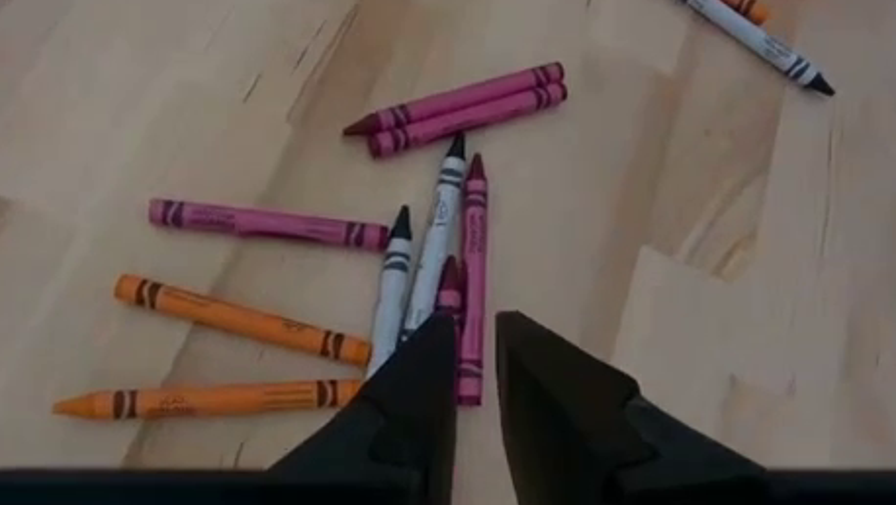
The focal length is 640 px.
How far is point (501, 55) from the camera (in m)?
0.258
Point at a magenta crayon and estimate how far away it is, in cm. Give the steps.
Location: (419, 110)
Edge pixels: (344, 131), (562, 69)
Span in pixels = √((562 − 344)² + (131 − 69)²) = 227 px
Actual span ≈ 9.1 cm
Depth = focal length × actual span ÷ span in pixels = 640 × 9.1 ÷ 227 = 25.7 cm
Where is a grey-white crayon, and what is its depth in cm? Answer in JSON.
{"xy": [394, 276], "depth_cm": 21.6}
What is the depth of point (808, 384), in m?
0.241
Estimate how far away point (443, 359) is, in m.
0.085
